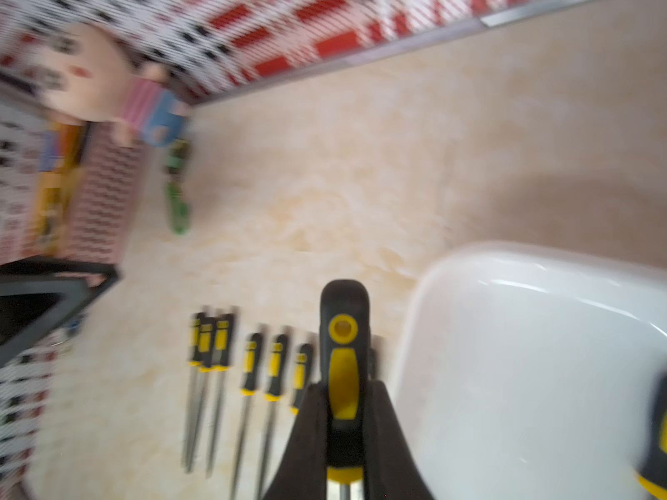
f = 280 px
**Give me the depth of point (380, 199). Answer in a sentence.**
I'd say 273 mm.

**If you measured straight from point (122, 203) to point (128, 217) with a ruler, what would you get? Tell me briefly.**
About 25 mm.

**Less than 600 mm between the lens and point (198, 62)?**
yep

